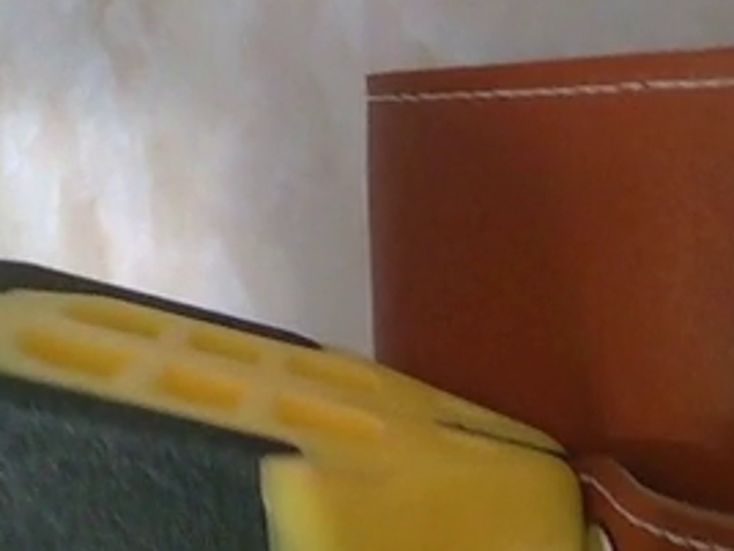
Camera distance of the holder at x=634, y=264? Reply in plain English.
The depth of the holder at x=634, y=264 is 4.1 inches.
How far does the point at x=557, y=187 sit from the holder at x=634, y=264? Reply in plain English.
From the holder at x=634, y=264 to the point at x=557, y=187 it is 0.5 inches.
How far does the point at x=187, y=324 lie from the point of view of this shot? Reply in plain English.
From where the picture was taken, the point at x=187, y=324 is about 5.0 inches away.
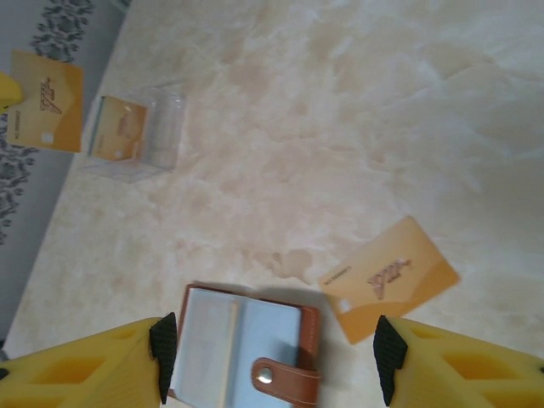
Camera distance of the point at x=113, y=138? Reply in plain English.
The depth of the point at x=113, y=138 is 16.3 inches.
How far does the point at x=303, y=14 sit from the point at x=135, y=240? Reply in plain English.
From the point at x=135, y=240 to the point at x=303, y=14 it is 12.9 inches.
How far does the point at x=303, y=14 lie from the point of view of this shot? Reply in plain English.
From where the picture was taken, the point at x=303, y=14 is about 13.9 inches away.
